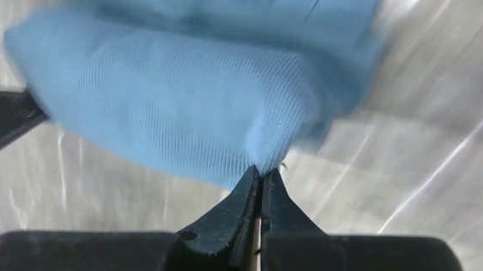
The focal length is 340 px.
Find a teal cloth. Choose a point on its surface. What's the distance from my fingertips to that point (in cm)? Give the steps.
Where the fingertips would meet: pixel (263, 174), depth ≈ 14.9 cm
Teal cloth: pixel (203, 53), depth ≈ 14.3 cm
Forward = object depth − fingertip depth = 14.3 − 14.9 = -0.6 cm
Right of the fingertips ≈ -2.5 cm
Down from the fingertips ≈ -5.2 cm
Distance = √(forward² + right² + down²) = √((-0.6)² + (-2.5)² + (-5.2)²) = 5.8 cm
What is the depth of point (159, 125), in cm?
15.6
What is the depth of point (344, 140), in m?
0.195
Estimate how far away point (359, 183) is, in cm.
20.4
